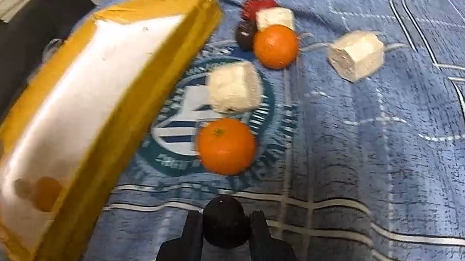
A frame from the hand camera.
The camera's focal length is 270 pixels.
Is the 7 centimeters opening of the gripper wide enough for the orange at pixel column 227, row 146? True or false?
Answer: true
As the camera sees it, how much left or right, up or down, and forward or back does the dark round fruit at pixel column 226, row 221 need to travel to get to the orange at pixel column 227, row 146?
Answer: 0.1 centimeters to the right, 3.3 centimeters up, 3.7 centimeters forward
